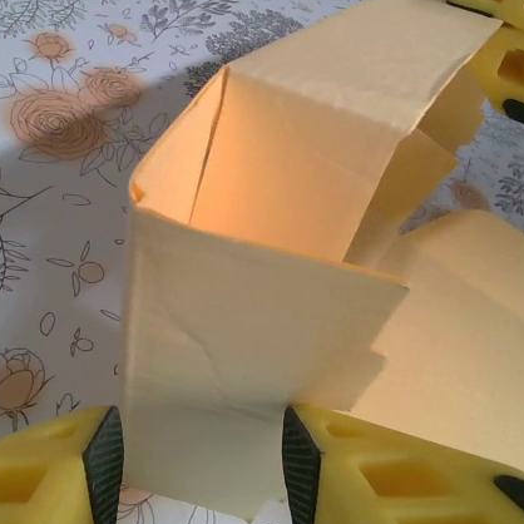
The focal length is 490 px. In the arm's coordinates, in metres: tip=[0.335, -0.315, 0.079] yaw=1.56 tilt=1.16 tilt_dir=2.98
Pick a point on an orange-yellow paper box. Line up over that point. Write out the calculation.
Orange-yellow paper box: at (280, 292)
Where the gripper would land: (154, 478)
Gap right in the picture ≈ 0.001 m
Gap up in the picture ≈ 0.009 m
Picture right, in the arm's axes = (cos(yaw), sin(yaw)) = (cos(1.56), sin(1.56)) = (0.011, 1.000)
Picture up, in the arm's axes = (-sin(yaw), cos(yaw)) = (-1.000, 0.011)
Move = gap right · picture right + gap up · picture up = 0.001 · (0.011, 1.000) + 0.009 · (-1.000, 0.011) = (-0.009, 0.001) m
Target = tip + move = (0.335, -0.315) + (-0.009, 0.001) = (0.326, -0.314) m
Length of the move = √((-0.009)² + 0.001²) = 0.009 m
Already lined up (within 0.02 m)? 0.009 < 0.02, so yes
